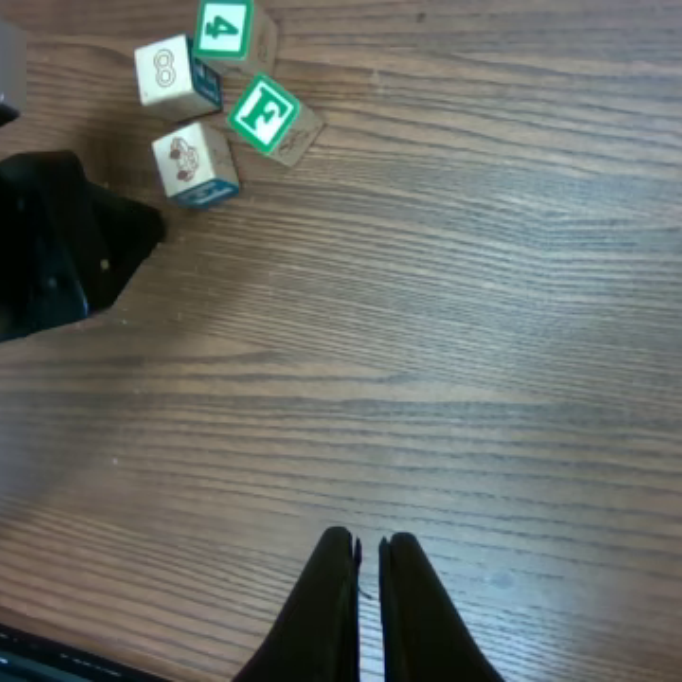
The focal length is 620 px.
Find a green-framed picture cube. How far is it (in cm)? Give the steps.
Position in the image: (273, 122)
Edges: (242, 97), (306, 147)
Size in pixels = √((306 - 242)² + (147 - 97)²) = 81 px
Physical size ≈ 3.9 cm
Depth = focal length · physical size / size in pixels = 620 · 3.9 / 81 = 29.9 cm
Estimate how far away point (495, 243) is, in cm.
30.2
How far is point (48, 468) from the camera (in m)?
0.376
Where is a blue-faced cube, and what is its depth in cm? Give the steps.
Position in the image: (197, 173)
Edges: (183, 128), (209, 206)
Size in pixels = √((209 - 183)² + (206 - 128)²) = 82 px
Physical size ≈ 4.1 cm
Depth = focal length · physical size / size in pixels = 620 · 4.1 / 82 = 31.0 cm
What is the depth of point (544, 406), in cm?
30.0
